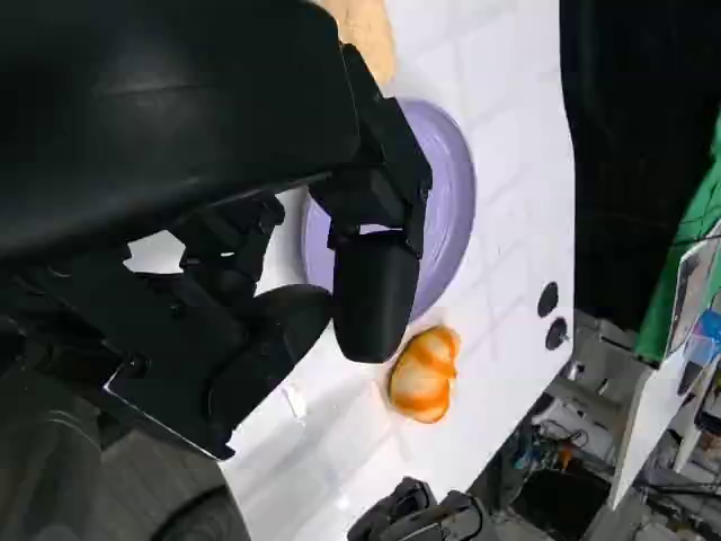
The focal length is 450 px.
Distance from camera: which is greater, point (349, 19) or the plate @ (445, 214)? The plate @ (445, 214).
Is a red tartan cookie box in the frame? No.
